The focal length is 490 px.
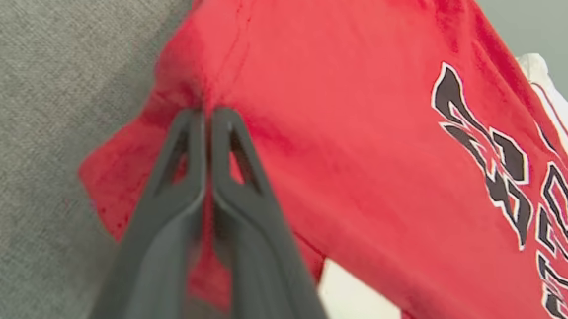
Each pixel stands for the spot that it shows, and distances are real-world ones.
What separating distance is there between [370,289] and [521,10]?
2.499 feet

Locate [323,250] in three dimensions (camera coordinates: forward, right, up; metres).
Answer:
(0.129, 0.009, -0.022)

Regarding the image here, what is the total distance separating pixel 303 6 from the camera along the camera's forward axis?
20.9 cm

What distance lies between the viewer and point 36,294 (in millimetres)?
132

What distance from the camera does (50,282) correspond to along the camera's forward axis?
0.442ft

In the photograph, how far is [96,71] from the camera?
0.149 meters

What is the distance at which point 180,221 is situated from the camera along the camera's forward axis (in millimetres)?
74

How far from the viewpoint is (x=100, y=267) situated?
0.470 ft

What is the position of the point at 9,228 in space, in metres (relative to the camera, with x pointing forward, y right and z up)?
(0.129, -0.077, -0.020)

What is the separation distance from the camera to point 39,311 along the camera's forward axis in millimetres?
133

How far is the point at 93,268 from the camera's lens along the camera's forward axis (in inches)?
5.58

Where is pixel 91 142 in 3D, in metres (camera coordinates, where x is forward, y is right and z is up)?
(0.145, -0.060, 0.005)

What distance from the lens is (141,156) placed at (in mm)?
114
